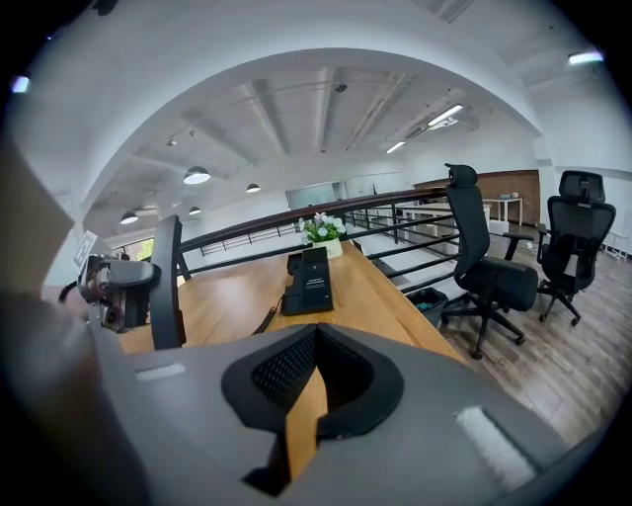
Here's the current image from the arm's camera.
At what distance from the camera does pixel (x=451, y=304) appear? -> 1.00 meters from the camera.
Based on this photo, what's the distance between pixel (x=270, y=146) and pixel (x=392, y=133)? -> Approximately 4.53 meters.
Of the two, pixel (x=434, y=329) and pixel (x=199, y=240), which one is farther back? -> Probably pixel (x=199, y=240).
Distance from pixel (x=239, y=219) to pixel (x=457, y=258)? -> They're about 7.20 meters apart.
